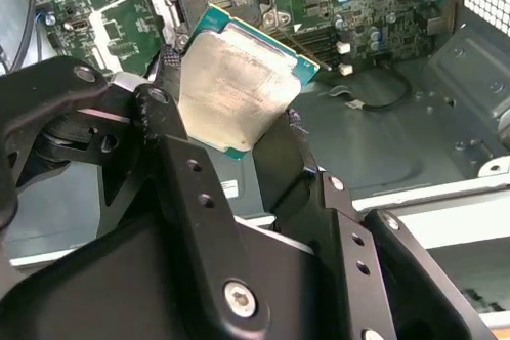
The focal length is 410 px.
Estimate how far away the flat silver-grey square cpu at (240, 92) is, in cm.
15.1
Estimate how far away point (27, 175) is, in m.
0.094
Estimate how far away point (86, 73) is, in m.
0.104
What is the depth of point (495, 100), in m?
0.226
